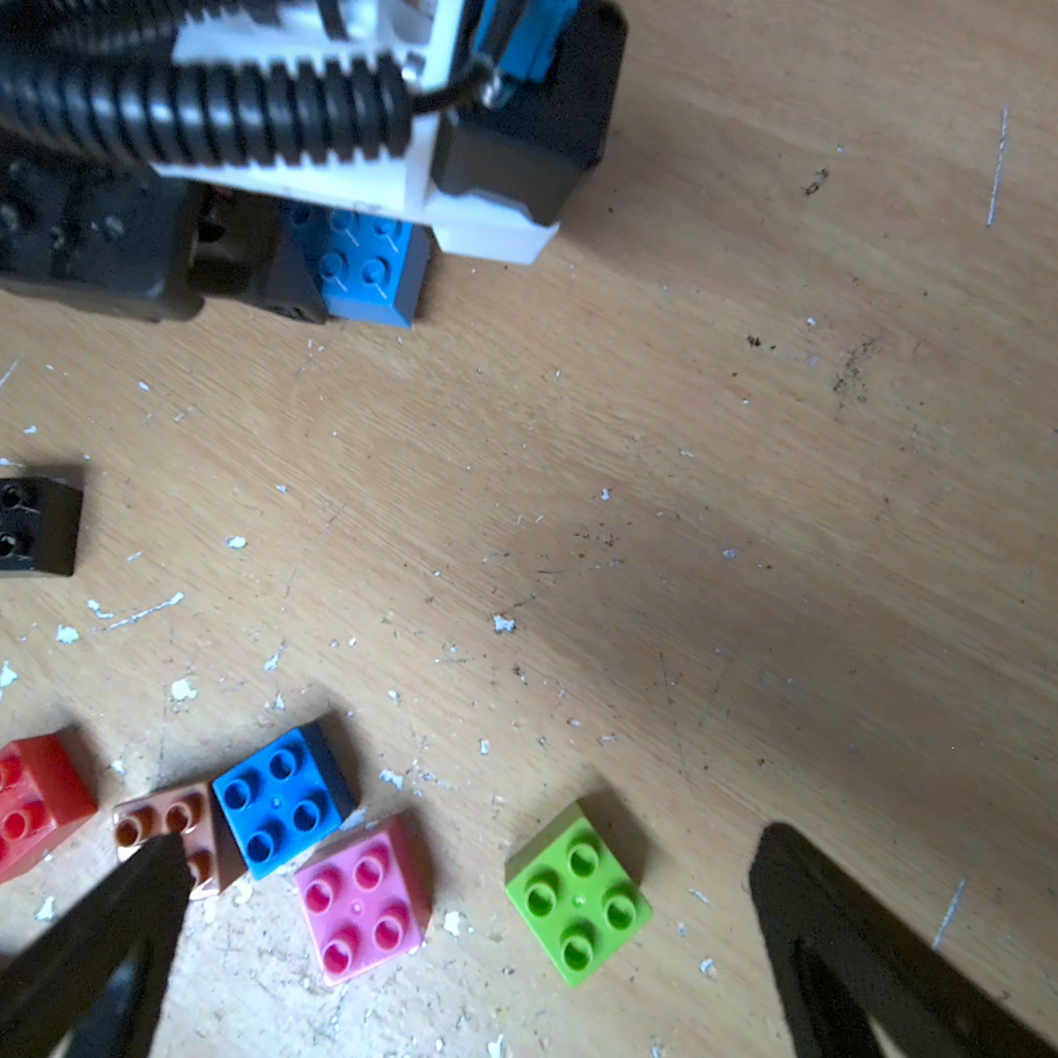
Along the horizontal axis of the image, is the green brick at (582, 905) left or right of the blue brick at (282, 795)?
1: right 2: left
1
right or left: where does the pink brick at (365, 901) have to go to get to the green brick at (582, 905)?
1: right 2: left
1
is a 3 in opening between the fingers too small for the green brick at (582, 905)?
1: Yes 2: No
2
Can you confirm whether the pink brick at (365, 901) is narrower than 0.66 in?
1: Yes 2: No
2
